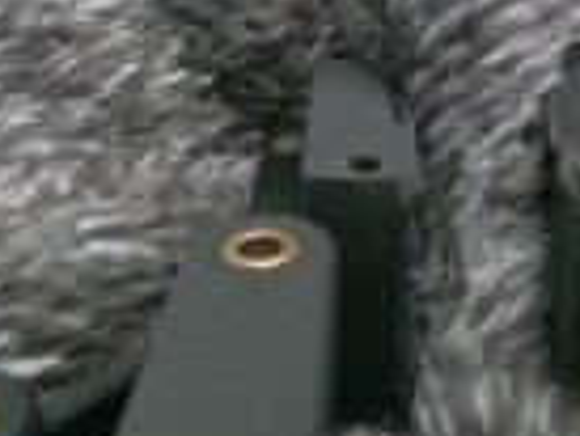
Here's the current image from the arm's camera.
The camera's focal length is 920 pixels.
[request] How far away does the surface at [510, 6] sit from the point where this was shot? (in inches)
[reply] 3.8
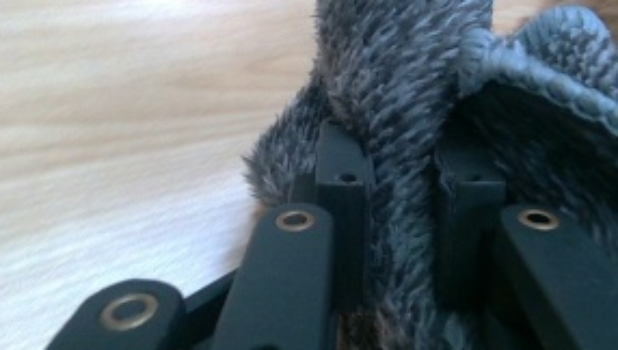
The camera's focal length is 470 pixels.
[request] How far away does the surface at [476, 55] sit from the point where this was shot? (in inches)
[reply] 3.5
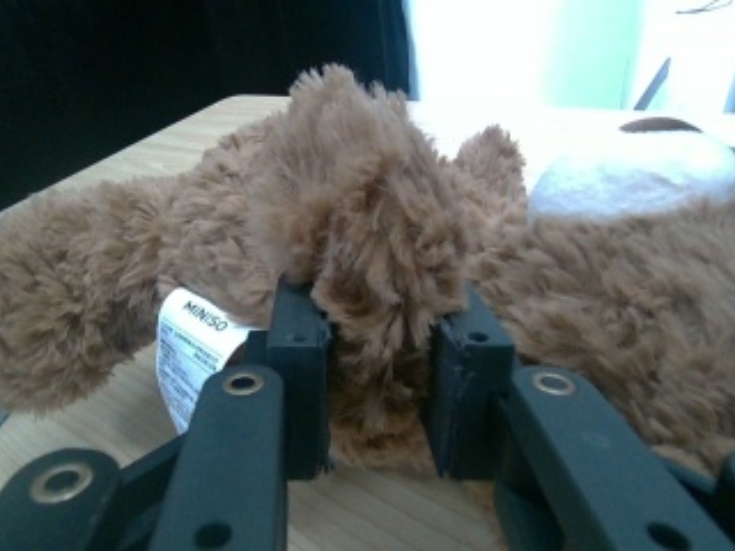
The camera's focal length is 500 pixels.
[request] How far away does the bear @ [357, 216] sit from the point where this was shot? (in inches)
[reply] 3.4
